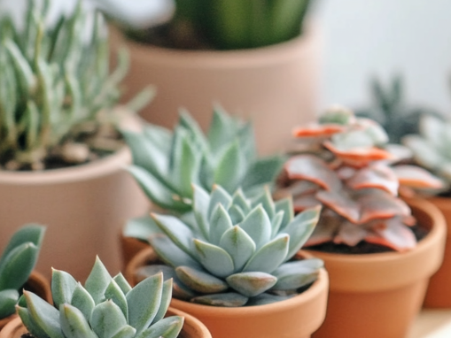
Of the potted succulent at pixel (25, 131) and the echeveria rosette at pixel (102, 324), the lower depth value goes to the echeveria rosette.
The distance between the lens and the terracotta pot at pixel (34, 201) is 754mm.
